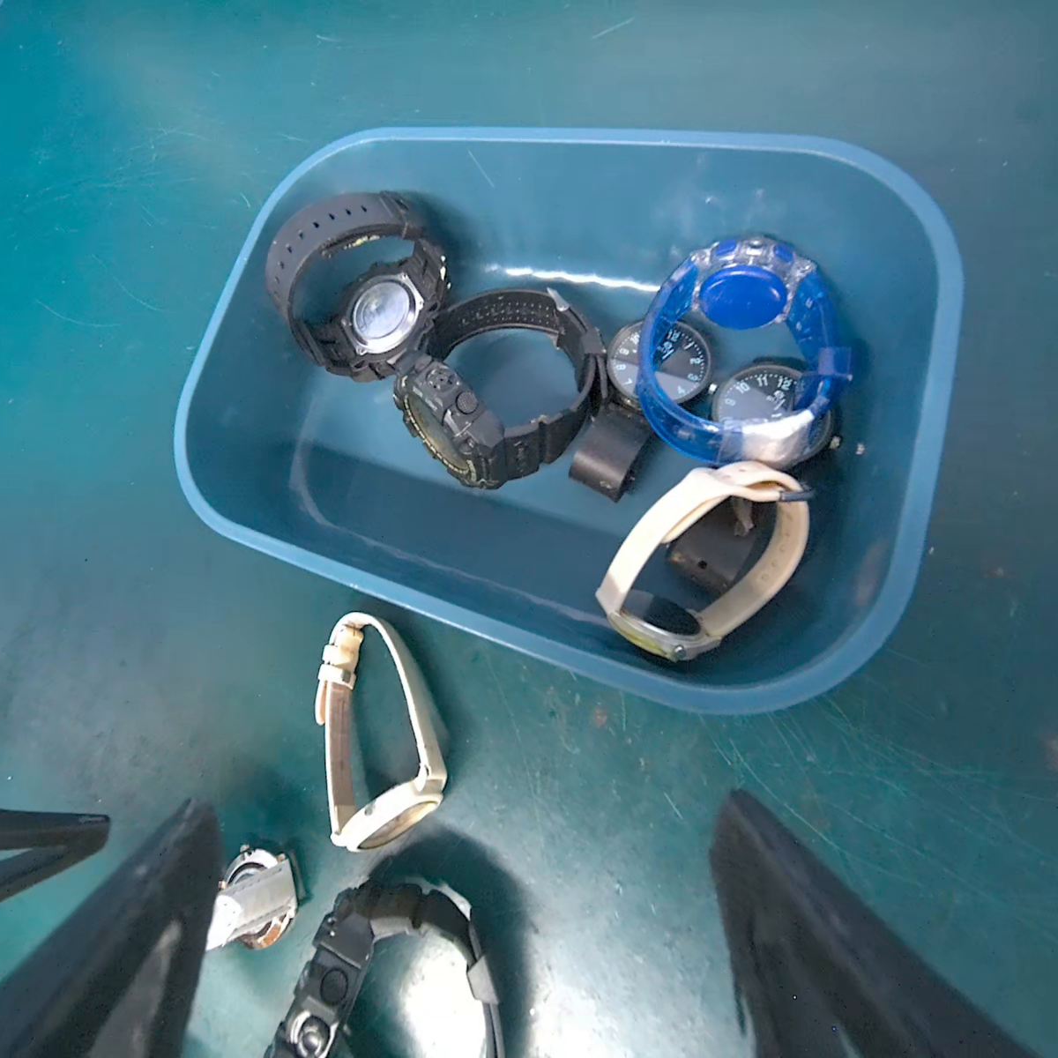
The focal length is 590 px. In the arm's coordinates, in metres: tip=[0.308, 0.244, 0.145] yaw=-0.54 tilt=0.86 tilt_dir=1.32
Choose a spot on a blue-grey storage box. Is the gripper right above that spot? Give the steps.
Blue-grey storage box: at (228, 365)
Spot straight below the gripper: (564, 790)
Error right in the picture ~ -0.120 m
Error up in the picture ~ 0.150 m
Picture right, in the arm's axes = (cos(yaw), sin(yaw)) = (cos(-0.54), sin(-0.54)) = (0.858, -0.514)
Picture up, in the arm's axes = (-sin(yaw), cos(yaw)) = (0.514, 0.858)
Move = error right * picture right + error up * picture up = -0.120 * (0.858, -0.514) + 0.150 * (0.514, 0.858) = (-0.026, 0.190) m
New position = tip + move = (0.308, 0.244) + (-0.026, 0.190) = (0.282, 0.434) m
Distance to move = sqrt((-0.026)**2 + 0.190**2) = 0.192 m
Lined up (within 0.02 m)? 0.192 >= 0.02, so no
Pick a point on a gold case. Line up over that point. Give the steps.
Gold case: at (257, 898)
Spot straight below the gripper: (564, 790)
Error right in the picture ~ -0.105 m
Error up in the picture ~ -0.035 m
Picture right, in the arm's axes = (cos(yaw), sin(yaw)) = (cos(-0.54), sin(-0.54)) = (0.858, -0.514)
Picture up, in the arm's axes = (-sin(yaw), cos(yaw)) = (0.514, 0.858)
Move = error right * picture right + error up * picture up = -0.105 * (0.858, -0.514) + (-0.035) * (0.514, 0.858) = (-0.108, 0.024) m
New position = tip + move = (0.308, 0.244) + (-0.108, 0.024) = (0.200, 0.268) m
Distance to move = sqrt((-0.108)**2 + 0.024**2) = 0.111 m
Lined up before the move (within 0.02 m)? 0.111 >= 0.02, so no
